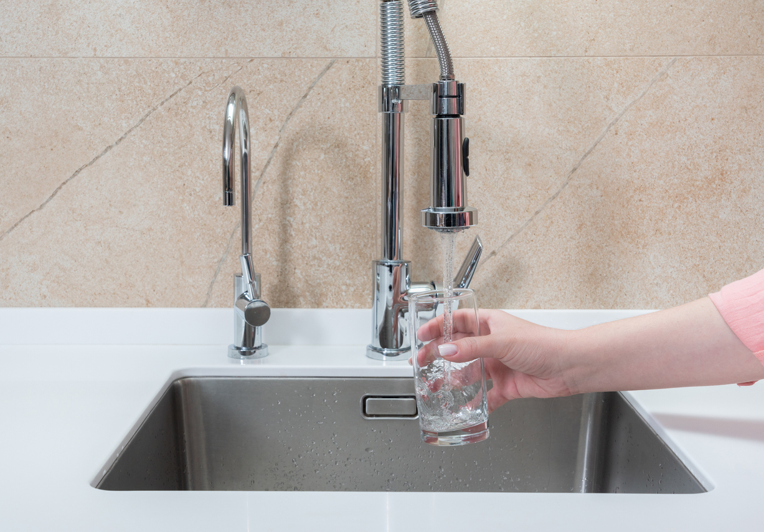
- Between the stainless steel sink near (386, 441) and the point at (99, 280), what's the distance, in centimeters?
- Roughly 36.6cm in a straight line.
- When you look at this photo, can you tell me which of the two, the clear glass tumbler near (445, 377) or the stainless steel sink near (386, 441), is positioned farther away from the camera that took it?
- It would be the stainless steel sink.
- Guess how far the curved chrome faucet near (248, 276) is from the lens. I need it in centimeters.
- Roughly 93.6cm.
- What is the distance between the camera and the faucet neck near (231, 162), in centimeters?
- The camera is 86.5cm from the faucet neck near (231, 162).
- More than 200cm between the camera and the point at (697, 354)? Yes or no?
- No
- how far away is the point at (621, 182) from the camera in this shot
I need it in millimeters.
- Looks like 1003mm.
